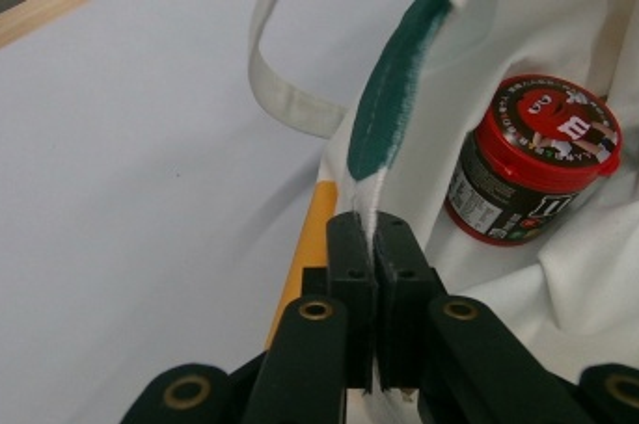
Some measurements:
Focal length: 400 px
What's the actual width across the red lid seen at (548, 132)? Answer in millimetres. 63 millimetres
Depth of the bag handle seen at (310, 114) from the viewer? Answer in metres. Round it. 0.26 metres
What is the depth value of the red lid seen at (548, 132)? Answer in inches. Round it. 7 inches
